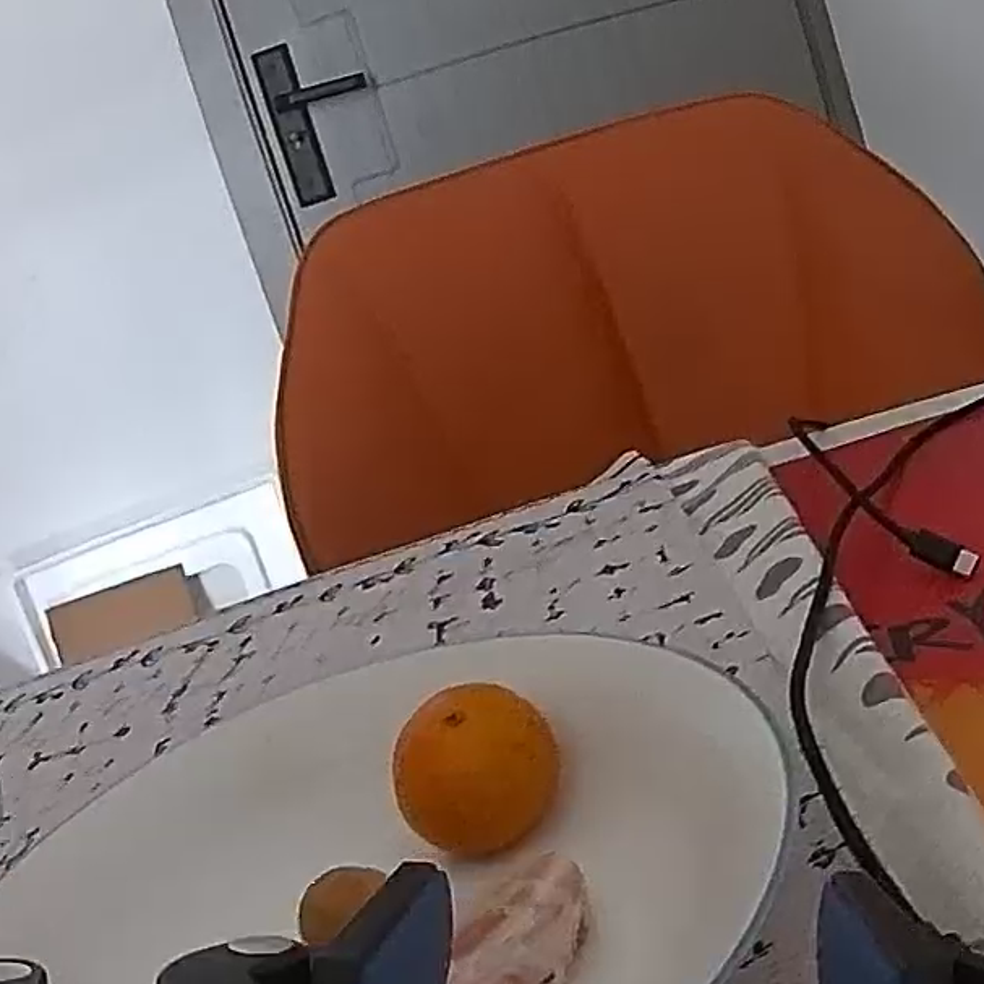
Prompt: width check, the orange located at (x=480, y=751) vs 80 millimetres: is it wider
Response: no

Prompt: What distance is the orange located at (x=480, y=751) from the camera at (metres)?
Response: About 0.281 metres.

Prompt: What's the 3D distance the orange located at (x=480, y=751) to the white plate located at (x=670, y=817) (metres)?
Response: About 0.049 metres apart.

